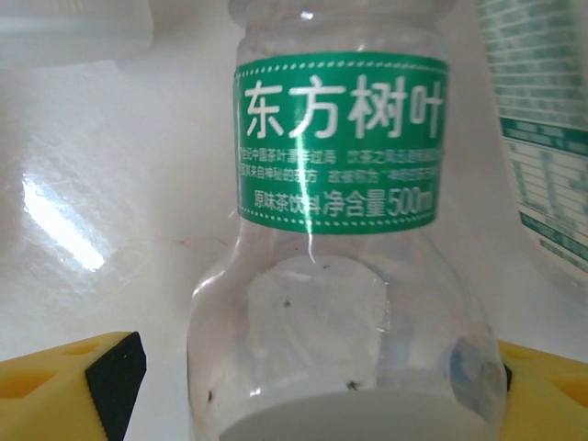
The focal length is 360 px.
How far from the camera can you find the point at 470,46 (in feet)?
0.30

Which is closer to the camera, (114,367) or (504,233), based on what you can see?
(114,367)

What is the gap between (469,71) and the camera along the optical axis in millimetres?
94

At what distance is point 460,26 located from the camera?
9.0 cm

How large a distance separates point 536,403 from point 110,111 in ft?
0.37

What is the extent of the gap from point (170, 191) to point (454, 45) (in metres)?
0.08

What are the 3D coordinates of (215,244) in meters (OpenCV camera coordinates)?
(-0.023, 0.007, 0.107)

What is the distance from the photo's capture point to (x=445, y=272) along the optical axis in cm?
11.1

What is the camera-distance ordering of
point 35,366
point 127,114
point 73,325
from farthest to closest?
point 73,325, point 127,114, point 35,366

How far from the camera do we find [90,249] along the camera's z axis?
106mm

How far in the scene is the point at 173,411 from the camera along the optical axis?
0.424ft

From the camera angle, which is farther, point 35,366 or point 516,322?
point 516,322

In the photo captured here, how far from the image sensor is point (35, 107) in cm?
9.2

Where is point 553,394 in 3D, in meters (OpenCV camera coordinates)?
(0.045, 0.030, 0.062)

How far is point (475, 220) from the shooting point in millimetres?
109

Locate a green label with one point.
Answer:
(340, 147)

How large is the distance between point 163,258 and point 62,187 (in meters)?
0.03
